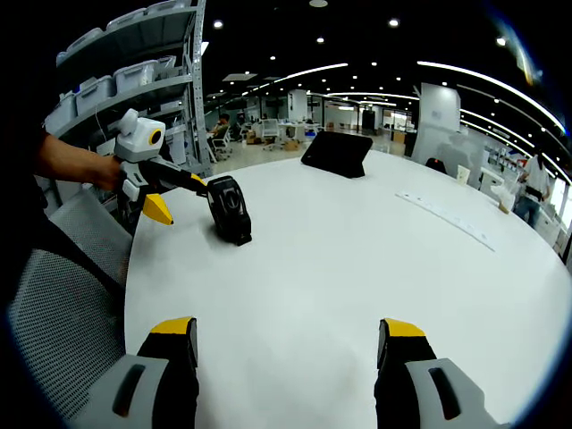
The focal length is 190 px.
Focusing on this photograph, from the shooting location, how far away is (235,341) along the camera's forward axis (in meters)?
0.148

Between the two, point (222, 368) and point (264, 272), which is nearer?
point (222, 368)

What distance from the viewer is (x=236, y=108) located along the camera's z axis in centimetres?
502.4

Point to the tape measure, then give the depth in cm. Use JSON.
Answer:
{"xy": [230, 208], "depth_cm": 25.8}

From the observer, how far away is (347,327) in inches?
6.18

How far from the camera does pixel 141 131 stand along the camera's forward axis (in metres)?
0.180

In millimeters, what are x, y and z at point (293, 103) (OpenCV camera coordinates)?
(148, -3784, 4900)

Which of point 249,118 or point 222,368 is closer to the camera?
point 222,368

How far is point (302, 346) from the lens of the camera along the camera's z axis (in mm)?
145

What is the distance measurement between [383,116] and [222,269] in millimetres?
6415

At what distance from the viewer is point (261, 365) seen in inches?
5.10

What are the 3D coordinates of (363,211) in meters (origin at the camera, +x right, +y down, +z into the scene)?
(0.139, -0.029, 0.334)

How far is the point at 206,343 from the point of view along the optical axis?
143 millimetres

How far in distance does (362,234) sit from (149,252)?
353 mm

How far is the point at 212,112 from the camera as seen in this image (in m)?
4.833

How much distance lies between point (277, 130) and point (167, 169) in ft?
15.763

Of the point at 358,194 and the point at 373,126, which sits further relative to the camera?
the point at 373,126

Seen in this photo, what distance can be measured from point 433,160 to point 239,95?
6.139 meters
